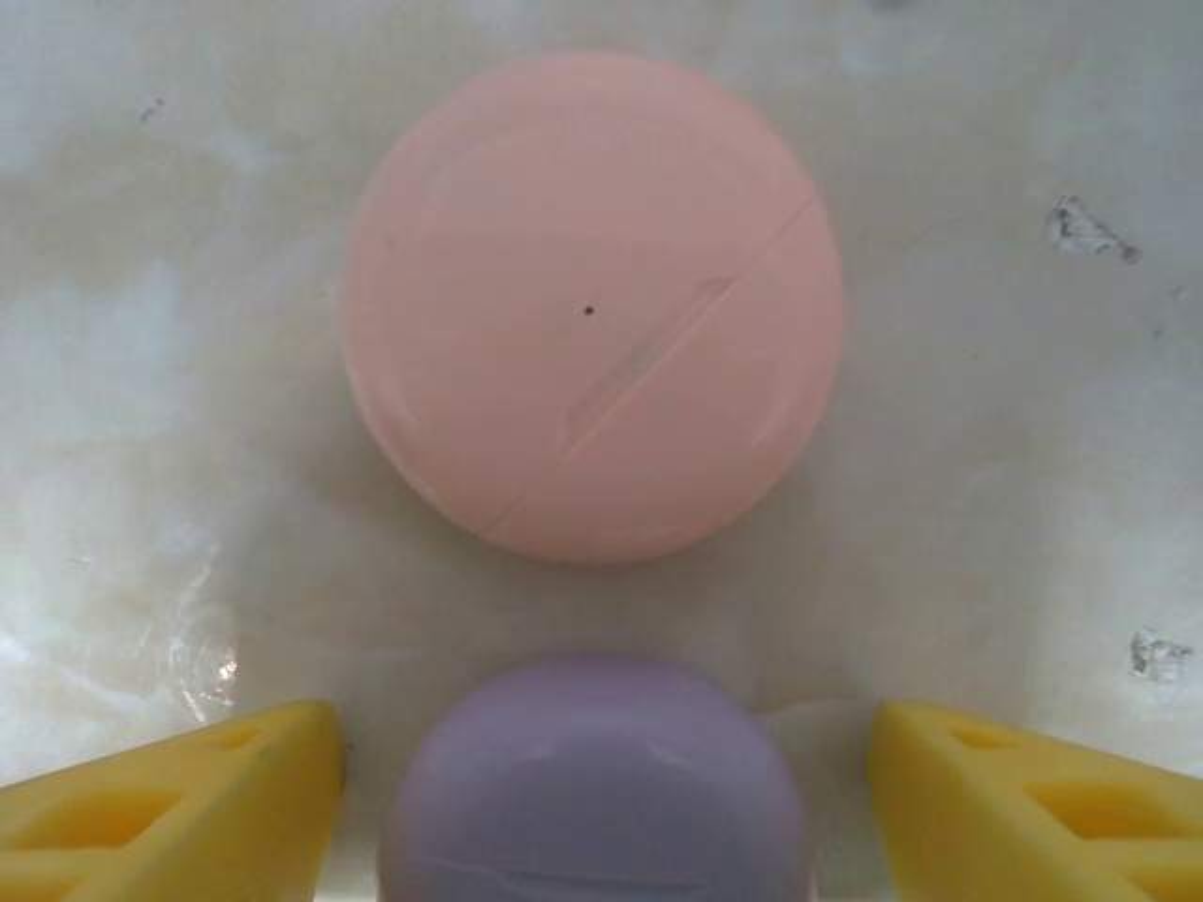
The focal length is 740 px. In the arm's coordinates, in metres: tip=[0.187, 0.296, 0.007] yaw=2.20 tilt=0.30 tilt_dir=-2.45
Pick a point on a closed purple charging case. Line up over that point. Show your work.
Closed purple charging case: pixel (593, 792)
Going straight down, the gripper lands at: (606, 738)
Offset right in the image: about -0.001 m
Offset up in the image: about 0.006 m, ignoring height (the point only appears below the landing spot because of the viewpoint)
Image right, in the arm's axes = (cos(yaw), sin(yaw)) = (cos(2.20), sin(2.20)) = (-0.589, 0.808)
Image up, in the arm's axes = (-sin(yaw), cos(yaw)) = (-0.808, -0.589)
Move = offset right * image right + offset up * image up = -0.001 * (-0.589, 0.808) + 0.006 * (-0.808, -0.589) = (-0.004, -0.004) m
Target = tip + move = (0.187, 0.296) + (-0.004, -0.004) = (0.183, 0.292) m
Distance to move = sqrt((-0.004)^2 + (-0.004)^2) = 0.006 m
Lined up before moving (within 0.02 m)? 0.006 < 0.02, so yes
